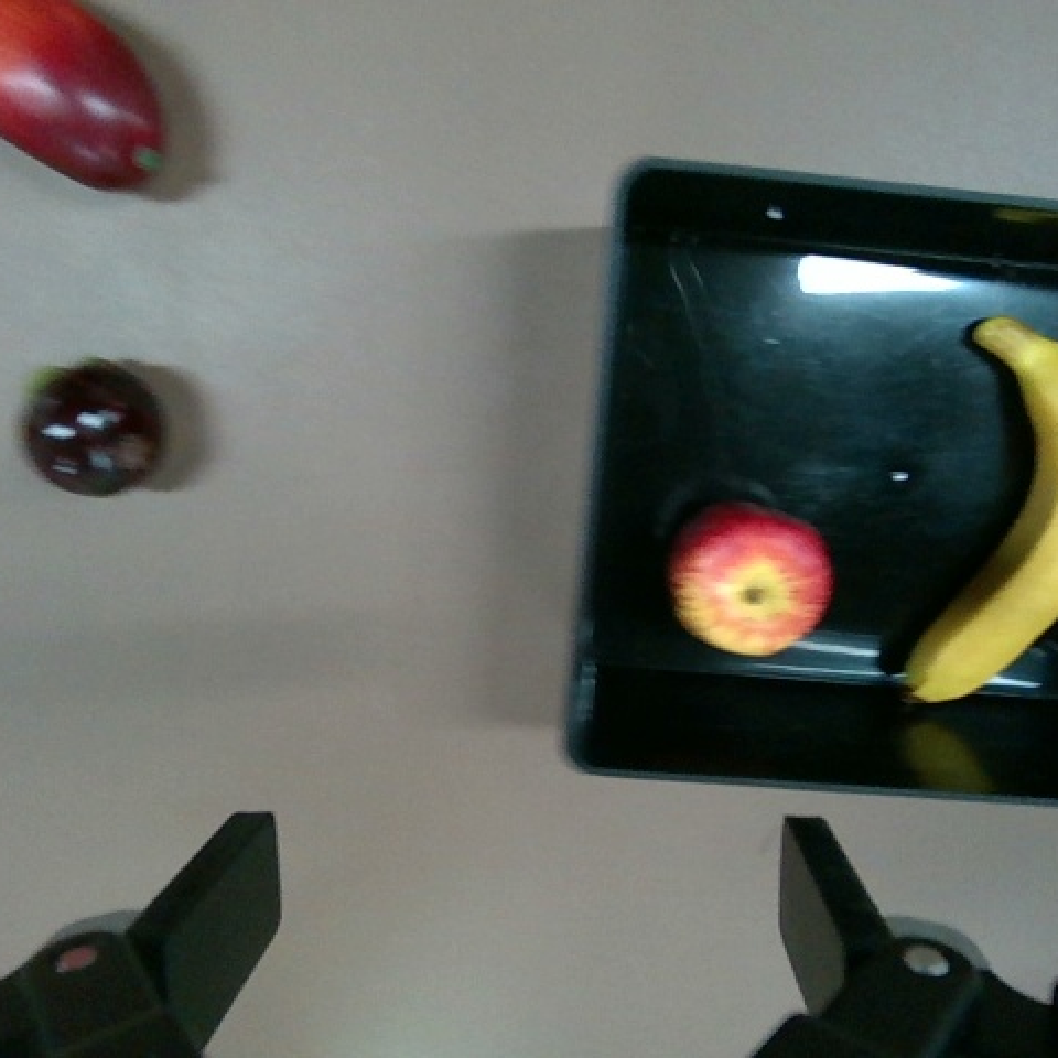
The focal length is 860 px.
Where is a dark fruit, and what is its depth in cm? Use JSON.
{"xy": [89, 426], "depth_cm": 37.2}
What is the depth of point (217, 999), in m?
0.13
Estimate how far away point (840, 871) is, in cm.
13.0
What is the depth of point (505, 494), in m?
0.43
